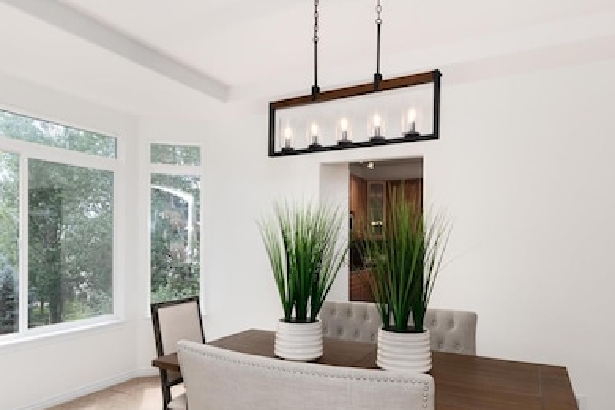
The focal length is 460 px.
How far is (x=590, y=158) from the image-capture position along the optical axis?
128 inches

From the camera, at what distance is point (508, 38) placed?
3.16 meters

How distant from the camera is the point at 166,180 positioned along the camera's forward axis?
456 centimetres

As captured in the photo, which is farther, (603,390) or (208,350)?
(603,390)

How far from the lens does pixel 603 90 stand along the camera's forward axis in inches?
127

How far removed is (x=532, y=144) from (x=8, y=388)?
13.6 feet

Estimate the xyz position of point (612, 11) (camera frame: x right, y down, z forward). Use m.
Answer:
(1.74, -1.09, 2.91)

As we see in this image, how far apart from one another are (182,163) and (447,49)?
261cm

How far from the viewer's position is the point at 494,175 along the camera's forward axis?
349cm

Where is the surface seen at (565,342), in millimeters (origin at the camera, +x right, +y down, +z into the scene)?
(1742, 949, 3186)

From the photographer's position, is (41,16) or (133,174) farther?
(133,174)

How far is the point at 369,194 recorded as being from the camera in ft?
18.4

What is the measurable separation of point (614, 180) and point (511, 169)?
608 mm

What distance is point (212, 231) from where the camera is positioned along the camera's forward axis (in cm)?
456

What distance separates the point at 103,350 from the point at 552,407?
359cm

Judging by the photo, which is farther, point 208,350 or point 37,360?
point 37,360

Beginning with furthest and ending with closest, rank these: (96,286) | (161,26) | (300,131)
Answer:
(96,286) > (161,26) > (300,131)

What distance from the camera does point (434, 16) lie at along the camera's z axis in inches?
117

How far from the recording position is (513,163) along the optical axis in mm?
3439

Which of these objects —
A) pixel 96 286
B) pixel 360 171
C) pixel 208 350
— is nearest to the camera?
pixel 208 350

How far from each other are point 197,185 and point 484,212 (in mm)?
2673

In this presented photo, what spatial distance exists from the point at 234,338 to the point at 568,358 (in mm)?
2271

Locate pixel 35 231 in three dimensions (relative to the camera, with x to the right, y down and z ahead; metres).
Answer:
(-2.19, 0.21, 3.56)
